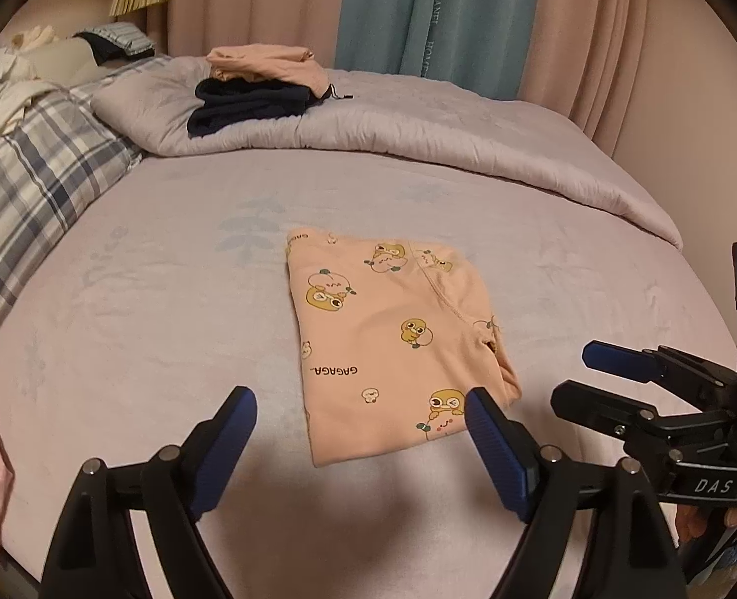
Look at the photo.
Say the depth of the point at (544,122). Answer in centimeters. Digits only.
83.7
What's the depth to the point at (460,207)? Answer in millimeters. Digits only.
454
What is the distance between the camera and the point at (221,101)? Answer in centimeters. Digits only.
45.3
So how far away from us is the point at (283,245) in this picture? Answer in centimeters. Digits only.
34.4
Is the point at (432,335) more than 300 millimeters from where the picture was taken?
no
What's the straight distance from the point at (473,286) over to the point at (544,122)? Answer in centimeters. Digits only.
101.1
